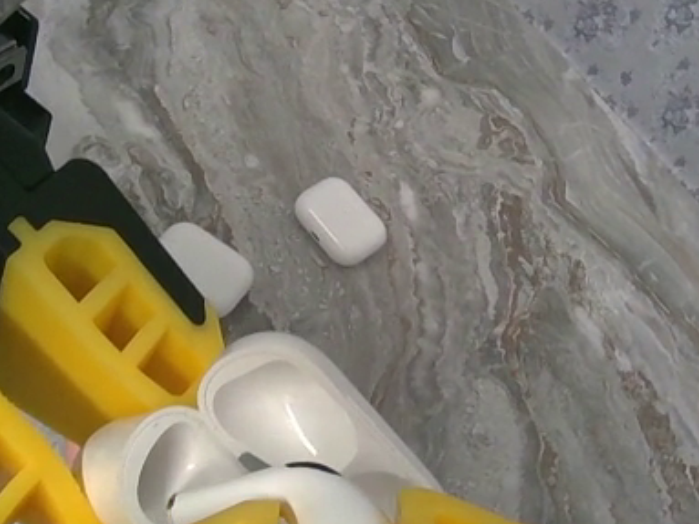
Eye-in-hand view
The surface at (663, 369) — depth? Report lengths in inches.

20.2 inches.

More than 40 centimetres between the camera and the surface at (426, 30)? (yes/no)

Yes.

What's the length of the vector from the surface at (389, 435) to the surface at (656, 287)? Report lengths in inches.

19.2 inches.

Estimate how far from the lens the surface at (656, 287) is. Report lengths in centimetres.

55.1 centimetres.

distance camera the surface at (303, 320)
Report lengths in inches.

17.2 inches.

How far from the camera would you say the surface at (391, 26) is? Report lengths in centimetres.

60.2 centimetres.

